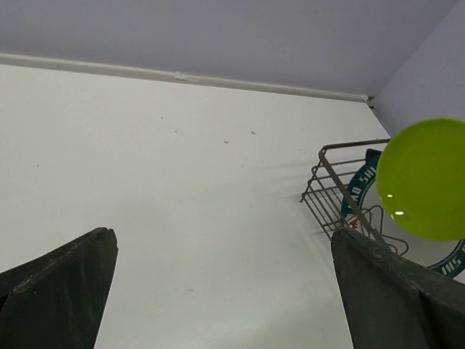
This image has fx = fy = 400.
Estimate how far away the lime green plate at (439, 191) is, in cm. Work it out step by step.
Physical span ≈ 14.7 cm
Edge pixels: (437, 118), (444, 239)
Span in pixels = √((444 - 437)² + (239 - 118)²) = 121 px
Distance from the camera = focal length × physical span / span in pixels = 400 × 14.7 / 121 = 48.6 cm
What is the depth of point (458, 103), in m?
0.860
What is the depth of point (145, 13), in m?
0.615
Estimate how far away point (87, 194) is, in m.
0.484
